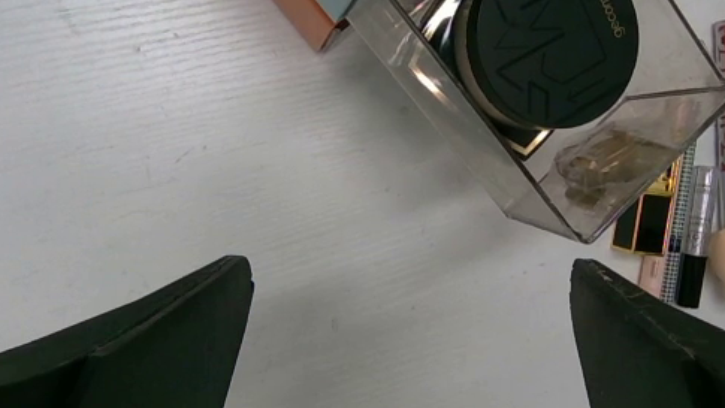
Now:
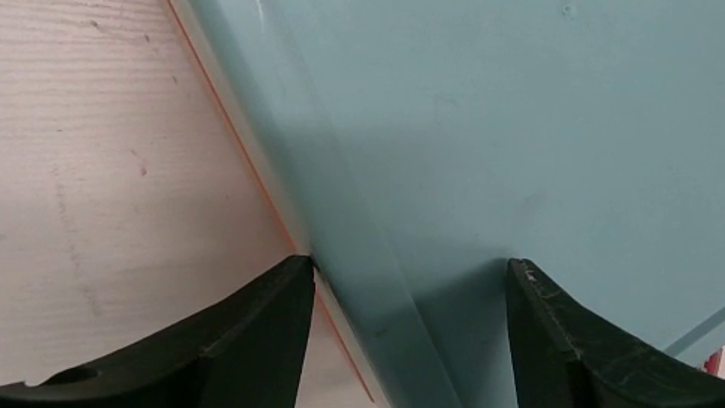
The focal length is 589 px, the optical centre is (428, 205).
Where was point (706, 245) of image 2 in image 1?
out of view
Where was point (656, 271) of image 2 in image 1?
out of view
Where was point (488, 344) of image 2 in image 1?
out of view
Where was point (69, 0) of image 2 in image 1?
out of view
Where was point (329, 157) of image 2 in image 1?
out of view
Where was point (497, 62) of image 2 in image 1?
out of view
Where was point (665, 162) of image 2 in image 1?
out of view
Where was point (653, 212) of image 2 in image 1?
out of view
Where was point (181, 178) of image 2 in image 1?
out of view
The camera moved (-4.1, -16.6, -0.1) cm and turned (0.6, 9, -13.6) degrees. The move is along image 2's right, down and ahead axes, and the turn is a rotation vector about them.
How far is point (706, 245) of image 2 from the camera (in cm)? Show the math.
Match in image 1: out of view, so can't triangulate
Estimated depth ≈ 17.4 cm
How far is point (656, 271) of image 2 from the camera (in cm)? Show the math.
Match in image 1: out of view, so can't triangulate
Estimated depth ≈ 16.8 cm
